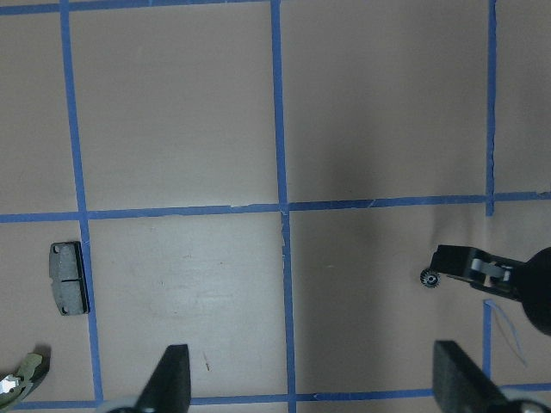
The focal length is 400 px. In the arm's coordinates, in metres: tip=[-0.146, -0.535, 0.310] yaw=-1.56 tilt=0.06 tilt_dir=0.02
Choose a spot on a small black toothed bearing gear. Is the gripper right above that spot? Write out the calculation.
Small black toothed bearing gear: pixel (427, 281)
Where the gripper would land: (290, 240)
Offset right in the picture ≈ 0.161 m
Offset up in the picture ≈ -0.053 m
Picture right, in the arm's axes = (cos(yaw), sin(yaw)) = (cos(-1.56), sin(-1.56)) = (0.011, -1.000)
Picture up, in the arm's axes = (-sin(yaw), cos(yaw)) = (1.000, 0.011)
Move = offset right * picture right + offset up * picture up = 0.161 * (0.011, -1.000) + (-0.053) * (1.000, 0.011) = (-0.051, -0.162) m
New position = tip + move = (-0.146, -0.535) + (-0.051, -0.162) = (-0.197, -0.697) m
Distance to move = sqrt((-0.051)^2 + (-0.162)^2) = 0.170 m
Lined up (within 0.02 m)? 0.170 >= 0.02, so no
